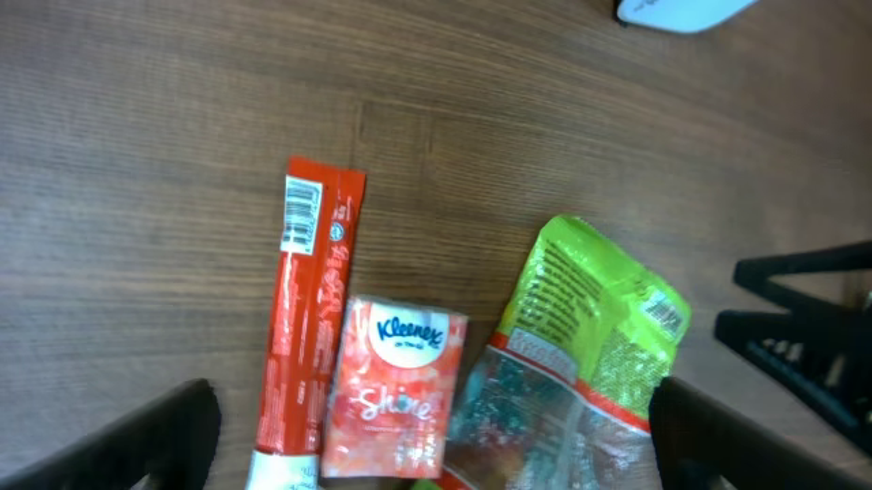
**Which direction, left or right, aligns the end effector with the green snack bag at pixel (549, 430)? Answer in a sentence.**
The green snack bag at pixel (549, 430) lies to the gripper's right.

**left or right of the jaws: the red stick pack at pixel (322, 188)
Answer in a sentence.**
To center on the red stick pack at pixel (322, 188), the arm must translate left.

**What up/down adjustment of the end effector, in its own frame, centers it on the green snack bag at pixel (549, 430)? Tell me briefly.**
Shift 10.7cm down.

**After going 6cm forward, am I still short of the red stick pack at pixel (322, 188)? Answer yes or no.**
Yes.

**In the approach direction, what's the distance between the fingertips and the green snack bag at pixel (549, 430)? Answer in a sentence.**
Moving straight along its axis, the tool tip reaches the level of the green snack bag at pixel (549, 430) after 8.6cm.

